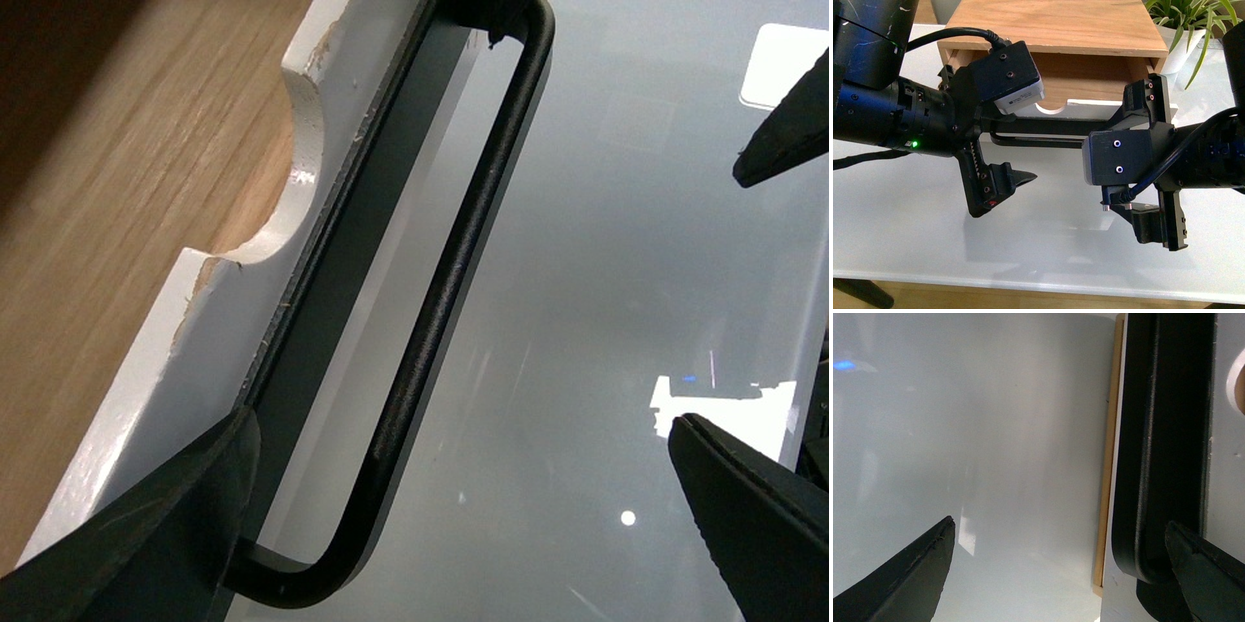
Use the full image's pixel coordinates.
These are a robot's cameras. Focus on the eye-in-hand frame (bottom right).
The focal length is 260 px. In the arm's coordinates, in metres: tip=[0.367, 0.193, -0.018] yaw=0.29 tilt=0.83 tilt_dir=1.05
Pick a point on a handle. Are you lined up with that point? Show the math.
Handle: at (1155, 441)
Going straight down, the gripper lands at: (939, 496)
Offset right in the image ≈ 0.032 m
Offset up in the image ≈ 0.035 m
Image right, in the arm's axes = (cos(yaw), sin(yaw)) = (cos(0.29), sin(0.29)) = (0.958, 0.286)
Image up, in the arm's axes = (-sin(yaw), cos(yaw)) = (-0.286, 0.958)
Move = offset right × image right + offset up × image up = 0.032 × (0.958, 0.286) + 0.035 × (-0.286, 0.958) = (0.021, 0.043) m
New position = tip + move = (0.367, 0.193) + (0.021, 0.043) = (0.388, 0.236) m
Distance to move = √(0.021² + 0.043²) = 0.048 m
Lined up (within 0.02 m)? 0.048 ≥ 0.02, so no
